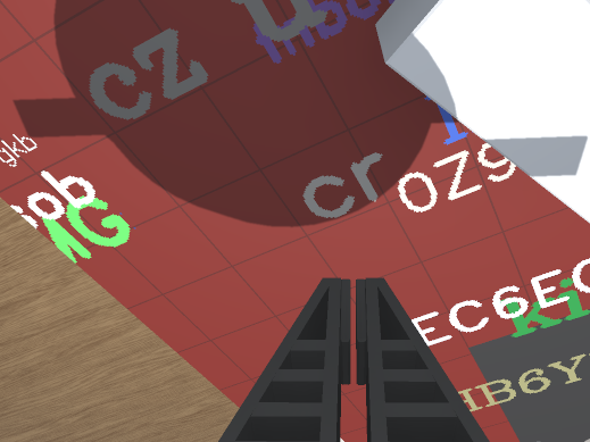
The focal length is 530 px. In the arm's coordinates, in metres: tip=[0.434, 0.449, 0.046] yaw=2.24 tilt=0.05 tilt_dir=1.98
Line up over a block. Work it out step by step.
Block: pixel (538, 74)
Going straight down, the gripper lands at: (341, 148)
Error right in the picture ≈ 0.042 m
Error up in the picture ≈ 0.033 m
Picture right, in the arm's axes = (cos(yaw), sin(yaw)) = (cos(2.24), sin(2.24)) = (-0.620, 0.784)
Picture up, in the arm's axes = (-sin(yaw), cos(yaw)) = (-0.784, -0.620)
Move = error right * picture right + error up * picture up = 0.042 * (-0.620, 0.784) + 0.033 * (-0.784, -0.620) = (-0.052, 0.012) m
Target = tip + move = (0.434, 0.449) + (-0.052, 0.012) = (0.382, 0.461) m
Length of the move = sqrt((-0.052)^2 + 0.012^2) = 0.053 m
Lined up before moving (within 0.02 m)? 0.053 >= 0.02, so no
